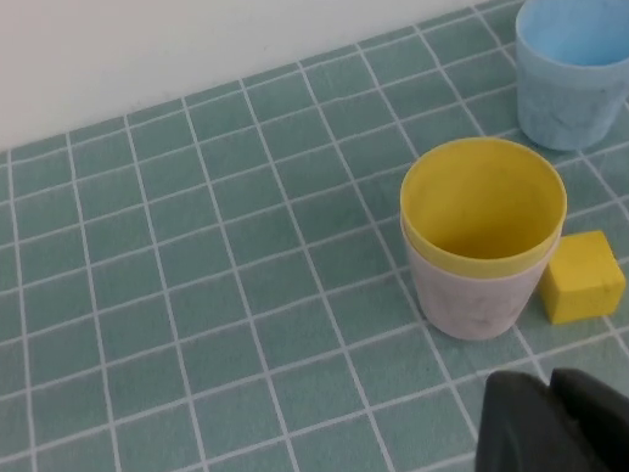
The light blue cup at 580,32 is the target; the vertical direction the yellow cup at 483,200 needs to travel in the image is up.
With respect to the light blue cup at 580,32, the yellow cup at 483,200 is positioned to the left in the frame.
